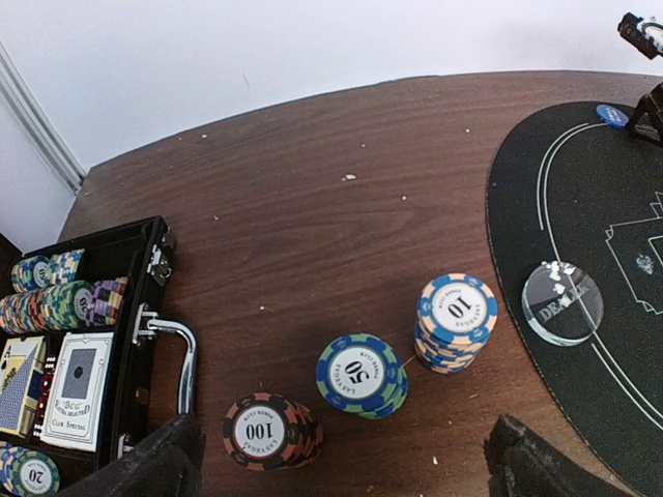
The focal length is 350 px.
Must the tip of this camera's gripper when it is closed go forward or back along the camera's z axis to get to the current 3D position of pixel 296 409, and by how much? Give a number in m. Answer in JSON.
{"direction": "forward", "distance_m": 0.074}

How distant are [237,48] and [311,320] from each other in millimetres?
339

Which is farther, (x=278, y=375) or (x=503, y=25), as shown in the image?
(x=503, y=25)

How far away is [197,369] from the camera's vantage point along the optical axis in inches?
8.66

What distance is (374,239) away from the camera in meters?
0.264

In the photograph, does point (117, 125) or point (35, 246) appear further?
point (117, 125)

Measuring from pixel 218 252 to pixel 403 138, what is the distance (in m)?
0.209

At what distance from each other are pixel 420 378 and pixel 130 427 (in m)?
0.187

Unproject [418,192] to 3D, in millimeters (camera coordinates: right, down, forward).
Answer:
(65, -57, 286)

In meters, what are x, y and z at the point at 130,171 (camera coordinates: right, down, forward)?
(-0.273, -0.114, 0.386)

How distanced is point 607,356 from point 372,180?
9.24 inches

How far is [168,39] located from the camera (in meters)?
0.327

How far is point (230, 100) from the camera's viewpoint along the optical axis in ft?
1.349

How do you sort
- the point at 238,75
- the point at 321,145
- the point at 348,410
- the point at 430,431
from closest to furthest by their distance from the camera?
the point at 348,410
the point at 430,431
the point at 321,145
the point at 238,75

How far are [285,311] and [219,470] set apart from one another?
11.7 cm

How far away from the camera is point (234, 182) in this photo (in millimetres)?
329

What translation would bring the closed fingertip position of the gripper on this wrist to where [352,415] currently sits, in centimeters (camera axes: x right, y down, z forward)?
(0.6, 3.9, 9.7)

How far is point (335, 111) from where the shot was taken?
38.0cm

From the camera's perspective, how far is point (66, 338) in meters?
0.217

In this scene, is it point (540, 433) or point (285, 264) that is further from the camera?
point (285, 264)

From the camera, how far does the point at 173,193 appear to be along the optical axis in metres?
0.337

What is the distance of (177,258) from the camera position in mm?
282

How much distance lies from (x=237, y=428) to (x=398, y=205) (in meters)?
0.204

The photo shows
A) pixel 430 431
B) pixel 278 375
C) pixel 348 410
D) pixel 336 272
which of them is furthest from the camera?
pixel 336 272

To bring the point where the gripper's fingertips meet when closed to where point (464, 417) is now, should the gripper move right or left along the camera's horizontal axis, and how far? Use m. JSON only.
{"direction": "right", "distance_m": 0.071}

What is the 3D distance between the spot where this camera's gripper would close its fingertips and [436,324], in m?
0.087

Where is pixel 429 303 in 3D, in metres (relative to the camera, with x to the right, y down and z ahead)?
(0.044, 0.023, 0.171)
